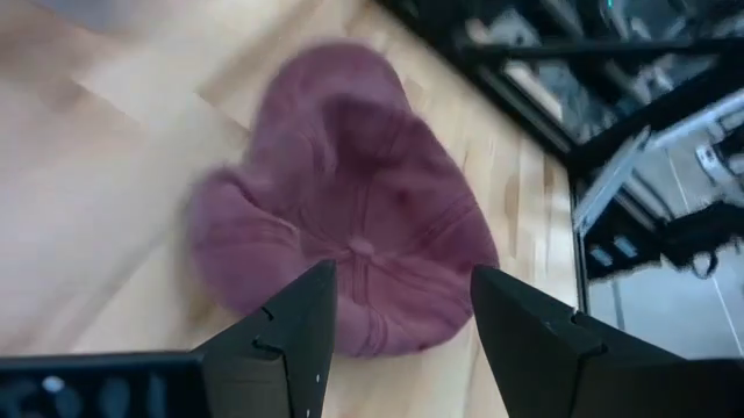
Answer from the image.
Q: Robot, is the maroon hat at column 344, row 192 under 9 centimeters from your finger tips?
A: nope
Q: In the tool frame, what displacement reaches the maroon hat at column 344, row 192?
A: left 3.5 centimeters, down 3.0 centimeters, forward 18.7 centimeters
